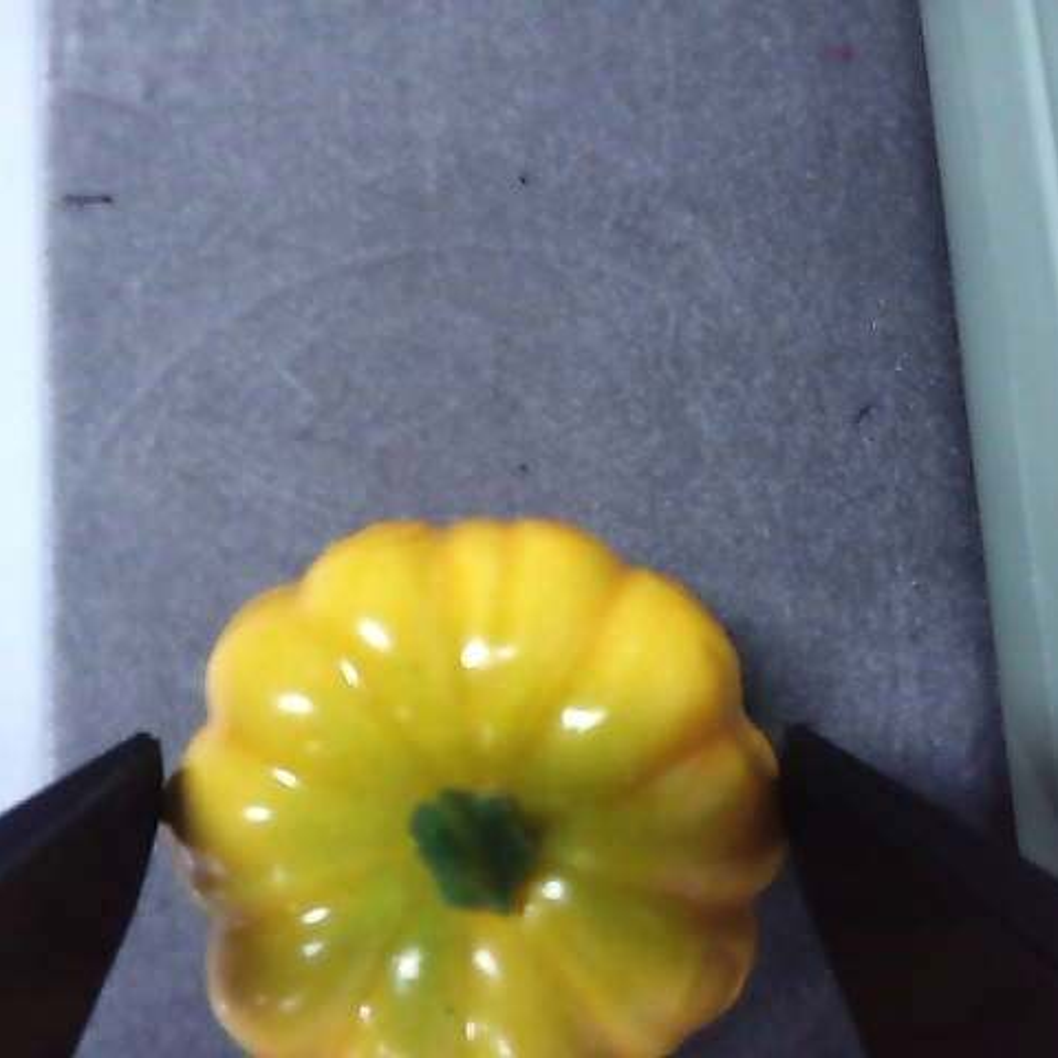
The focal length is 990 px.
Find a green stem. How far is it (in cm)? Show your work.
Position in the image: (477, 851)
Edges: (416, 841), (536, 859)
Span in pixels = sqrt((536 - 416)**2 + (859 - 841)**2) = 121 px
Actual span ~ 1.2 cm
Depth = focal length * actual span / span in pixels = 990 * 1.2 / 121 = 9.8 cm
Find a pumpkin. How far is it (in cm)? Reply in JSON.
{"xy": [477, 660], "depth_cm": 10.5}
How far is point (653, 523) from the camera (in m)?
0.17
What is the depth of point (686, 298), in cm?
17.4
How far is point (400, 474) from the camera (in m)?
0.17
